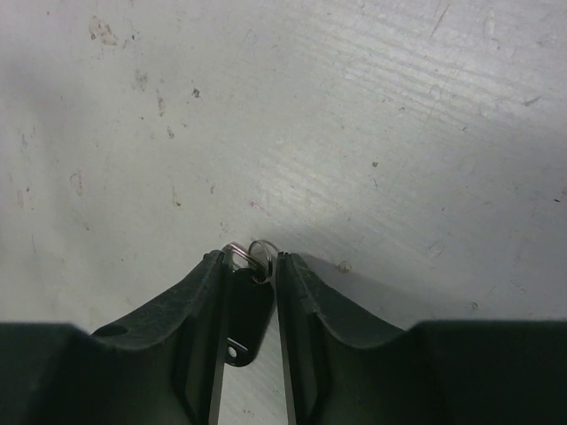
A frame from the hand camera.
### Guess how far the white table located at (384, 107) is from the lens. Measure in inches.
Roughly 5.1 in

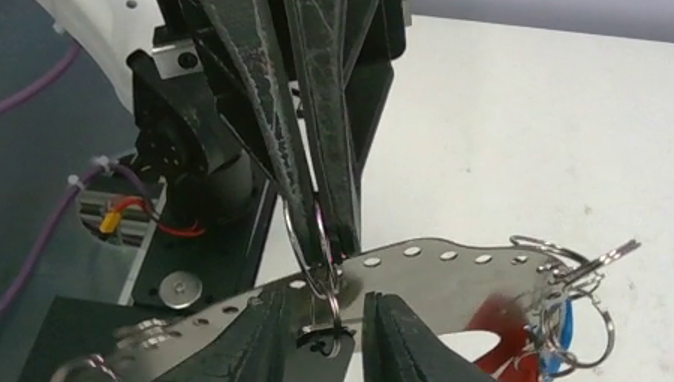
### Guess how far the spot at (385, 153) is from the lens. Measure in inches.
Roughly 21.5 in

